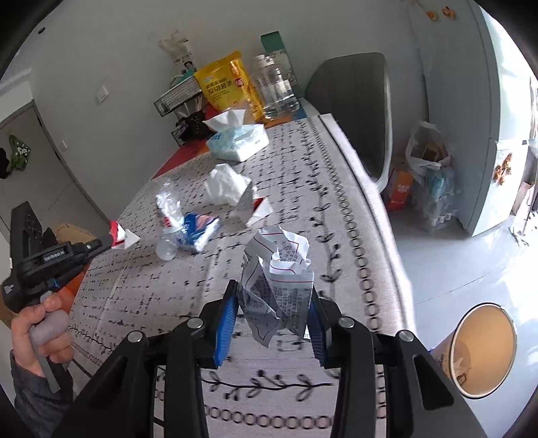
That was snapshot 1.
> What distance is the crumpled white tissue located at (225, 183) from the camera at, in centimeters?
29.4
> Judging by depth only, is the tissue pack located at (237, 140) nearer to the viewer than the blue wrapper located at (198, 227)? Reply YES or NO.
NO.
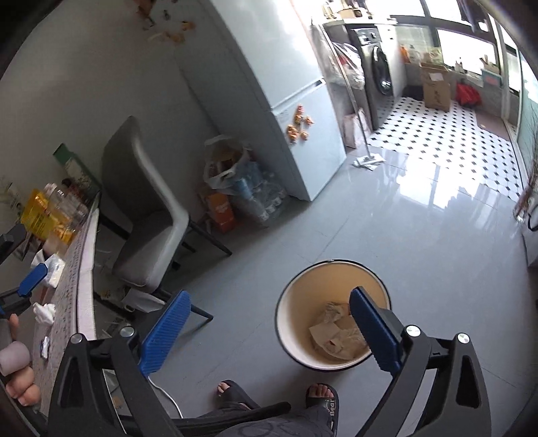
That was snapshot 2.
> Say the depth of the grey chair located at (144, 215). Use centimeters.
95.5
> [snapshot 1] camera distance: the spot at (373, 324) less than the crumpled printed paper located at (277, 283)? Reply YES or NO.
NO.
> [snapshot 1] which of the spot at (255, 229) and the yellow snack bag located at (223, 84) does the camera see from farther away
yellow snack bag located at (223, 84)
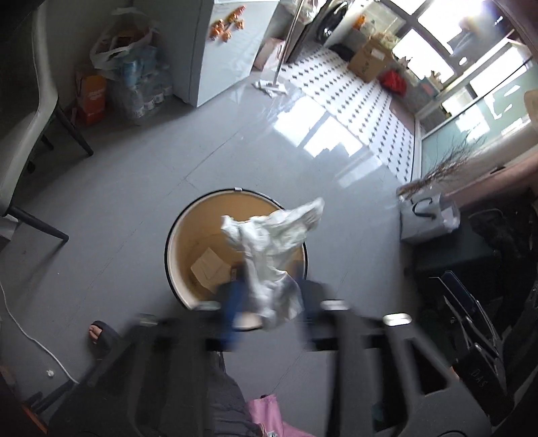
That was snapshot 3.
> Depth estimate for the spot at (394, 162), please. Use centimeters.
133.3
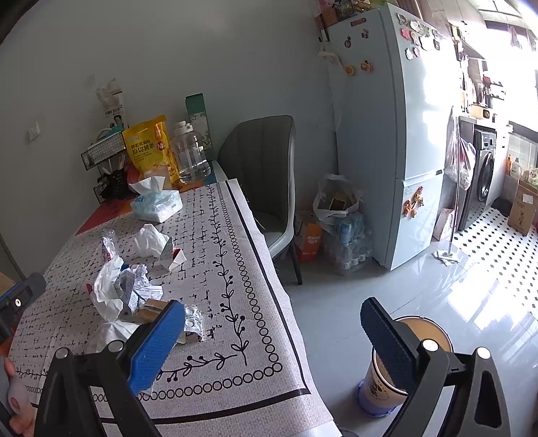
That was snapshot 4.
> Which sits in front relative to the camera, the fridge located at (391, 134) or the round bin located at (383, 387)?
round bin
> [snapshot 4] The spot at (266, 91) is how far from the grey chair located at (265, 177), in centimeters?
51.0
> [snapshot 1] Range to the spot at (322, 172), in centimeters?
29.8
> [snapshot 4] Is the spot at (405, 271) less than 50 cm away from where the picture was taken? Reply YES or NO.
NO.
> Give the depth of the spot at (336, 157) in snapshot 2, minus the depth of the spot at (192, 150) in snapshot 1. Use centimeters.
42.6
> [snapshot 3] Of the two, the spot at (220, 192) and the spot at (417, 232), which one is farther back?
spot at (417, 232)
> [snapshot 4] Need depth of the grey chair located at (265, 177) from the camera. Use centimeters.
103.7
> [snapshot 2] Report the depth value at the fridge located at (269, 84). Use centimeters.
69.1
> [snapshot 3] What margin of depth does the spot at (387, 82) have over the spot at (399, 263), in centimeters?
71.8
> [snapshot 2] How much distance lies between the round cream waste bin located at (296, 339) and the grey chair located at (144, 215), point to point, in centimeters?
94.9
